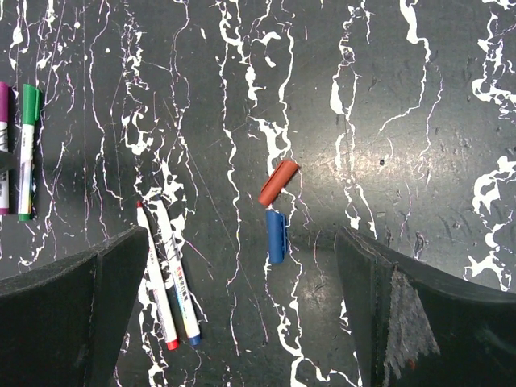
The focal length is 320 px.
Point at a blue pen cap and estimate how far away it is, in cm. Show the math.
Position in the image: (276, 221)
Edge pixels: (275, 211), (279, 263)
Span in pixels = √((279 - 275)² + (263 - 211)²) = 52 px
Actual span ≈ 4.1 cm
Depth = focal length × actual span / span in pixels = 320 × 4.1 / 52 = 25.2 cm
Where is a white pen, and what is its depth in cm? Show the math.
Position in the image: (153, 265)
Edge pixels: (137, 202), (173, 348)
Span in pixels = √((173 - 137)² + (348 - 202)²) = 150 px
Actual span ≈ 13.4 cm
Depth = focal length × actual span / span in pixels = 320 × 13.4 / 150 = 28.6 cm
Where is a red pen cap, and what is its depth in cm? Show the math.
Position in the image: (285, 169)
Edge pixels: (260, 202), (292, 161)
Span in pixels = √((292 - 260)² + (202 - 161)²) = 52 px
Actual span ≈ 4.0 cm
Depth = focal length × actual span / span in pixels = 320 × 4.0 / 52 = 24.6 cm
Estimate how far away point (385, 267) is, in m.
0.09
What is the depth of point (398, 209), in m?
0.23
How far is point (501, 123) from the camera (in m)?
0.22
